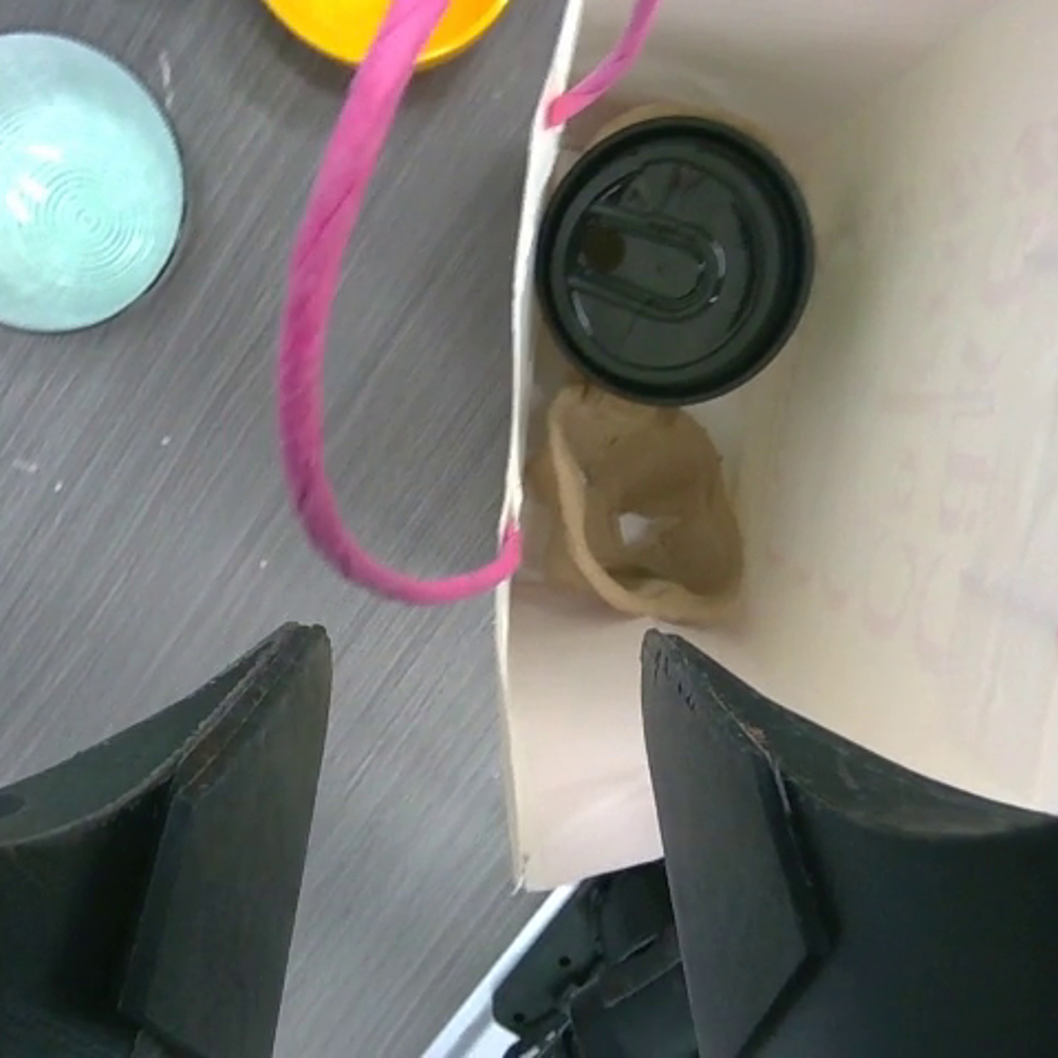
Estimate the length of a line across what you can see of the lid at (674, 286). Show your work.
True span ≈ 8.9 cm
Opposite edges: (674, 117), (674, 402)
Span in the image = 402 - 117 = 285 px
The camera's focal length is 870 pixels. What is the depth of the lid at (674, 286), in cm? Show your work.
Depth = focal length · true span / span in the image = 870 · 8.9 / 285 = 27.2 cm
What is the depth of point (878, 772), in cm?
8.3
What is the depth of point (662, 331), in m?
0.288
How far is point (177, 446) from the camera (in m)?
0.405
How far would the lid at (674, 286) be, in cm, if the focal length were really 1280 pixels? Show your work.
Depth = focal length · true span / span in the image = 1280 · 8.9 / 285 = 40.0 cm
